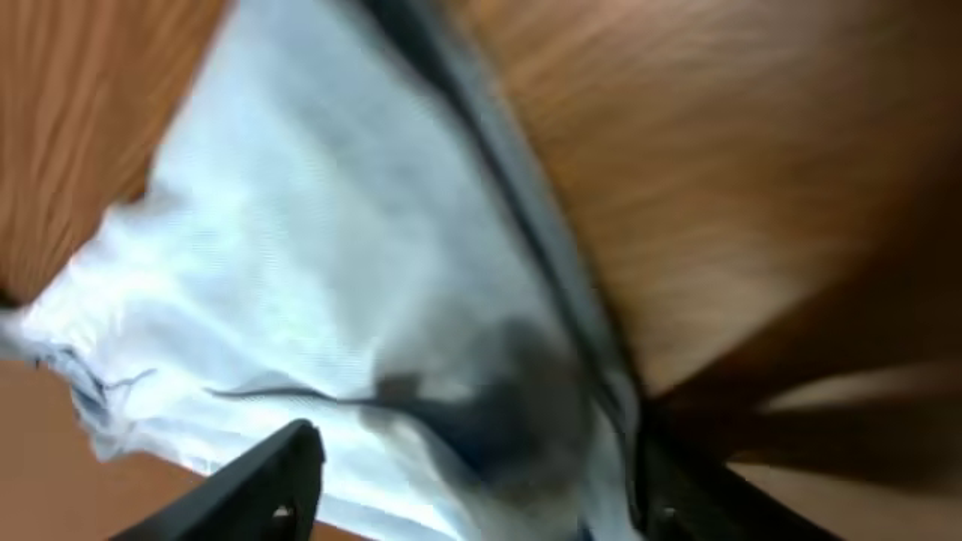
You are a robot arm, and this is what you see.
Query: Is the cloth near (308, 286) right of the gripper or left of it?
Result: left
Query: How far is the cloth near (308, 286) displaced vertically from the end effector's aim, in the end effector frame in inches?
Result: 0.7 up
